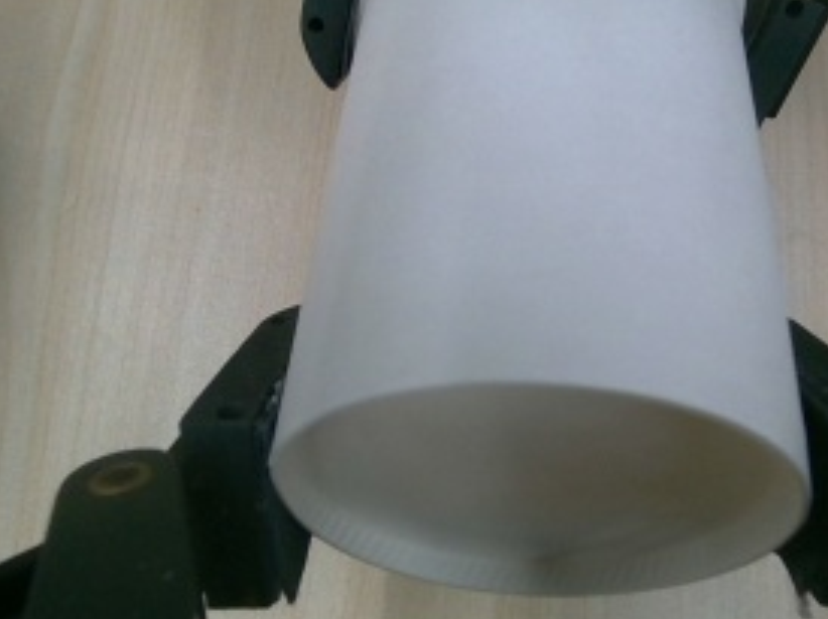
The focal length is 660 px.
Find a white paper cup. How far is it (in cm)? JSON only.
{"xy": [515, 152], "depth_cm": 6.5}
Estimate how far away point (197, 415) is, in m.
0.072
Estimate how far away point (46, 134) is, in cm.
16.7
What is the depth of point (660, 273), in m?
0.061
